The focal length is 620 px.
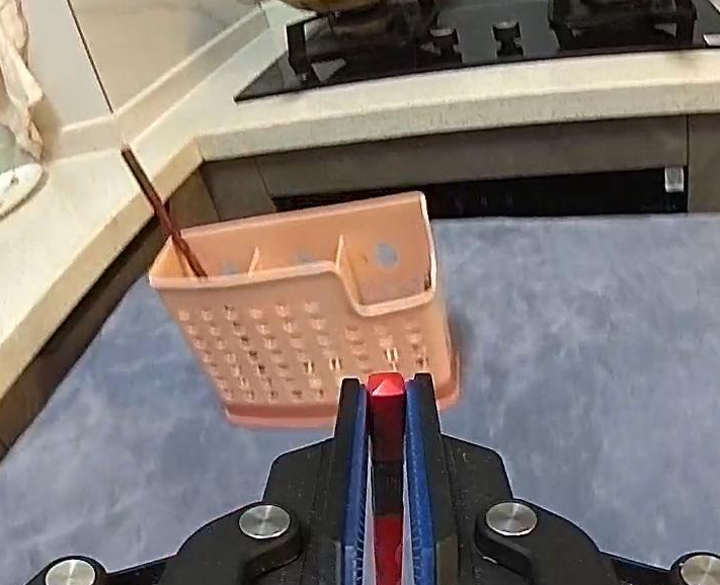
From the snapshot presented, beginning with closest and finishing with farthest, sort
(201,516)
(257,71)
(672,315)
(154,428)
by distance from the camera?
(201,516), (672,315), (154,428), (257,71)

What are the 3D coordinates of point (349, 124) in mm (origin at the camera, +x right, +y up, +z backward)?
(-14, 218, -800)

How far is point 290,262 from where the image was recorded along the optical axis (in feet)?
1.48

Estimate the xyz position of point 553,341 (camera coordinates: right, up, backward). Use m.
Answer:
(0.150, -0.040, -0.475)

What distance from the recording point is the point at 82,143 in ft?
3.12

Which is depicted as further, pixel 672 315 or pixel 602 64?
pixel 602 64

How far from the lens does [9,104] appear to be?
897 mm

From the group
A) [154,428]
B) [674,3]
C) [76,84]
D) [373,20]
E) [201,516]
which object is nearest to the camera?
[201,516]

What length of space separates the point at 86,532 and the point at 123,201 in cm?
45.3

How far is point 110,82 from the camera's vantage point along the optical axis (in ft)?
2.95

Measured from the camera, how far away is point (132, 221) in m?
0.76

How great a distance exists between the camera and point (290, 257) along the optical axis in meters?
0.45

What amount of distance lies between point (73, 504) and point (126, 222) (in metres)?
0.40

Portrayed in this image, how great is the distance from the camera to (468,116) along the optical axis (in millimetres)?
746

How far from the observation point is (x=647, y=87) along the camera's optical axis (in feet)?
2.15

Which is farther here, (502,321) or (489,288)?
(489,288)

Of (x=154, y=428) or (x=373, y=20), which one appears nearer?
(x=154, y=428)

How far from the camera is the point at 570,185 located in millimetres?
785

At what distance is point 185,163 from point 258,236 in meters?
0.48

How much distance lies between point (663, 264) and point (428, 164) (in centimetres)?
39.0

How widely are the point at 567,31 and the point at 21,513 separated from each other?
90.1 centimetres

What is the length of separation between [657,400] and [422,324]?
6.95 inches

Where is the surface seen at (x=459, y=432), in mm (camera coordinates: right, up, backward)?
(69, -99, -433)
